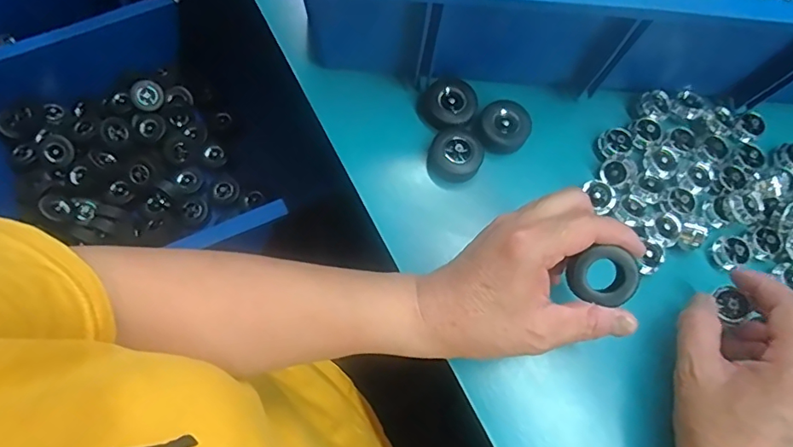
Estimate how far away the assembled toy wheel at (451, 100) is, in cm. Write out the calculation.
Opposite edges: (417, 103), (478, 103)
Real size ≈ 4.5 cm
Apparent size = 478 − 417 = 61 px
Focal length ≈ 510 px
Distance = focal length × real size / apparent size = 510 × 4.5 / 61 = 37.6 cm
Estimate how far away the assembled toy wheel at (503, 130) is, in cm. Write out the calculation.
Opposite edges: (474, 126), (532, 126)
Real size ≈ 4.3 cm
Apparent size = 532 − 474 = 58 px
Distance = focal length × real size / apparent size = 510 × 4.3 / 58 = 37.8 cm
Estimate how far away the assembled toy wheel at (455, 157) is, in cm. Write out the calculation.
Opposite edges: (426, 157), (483, 157)
Real size ≈ 4.1 cm
Apparent size = 483 − 426 = 57 px
Distance = focal length × real size / apparent size = 510 × 4.1 / 57 = 36.7 cm
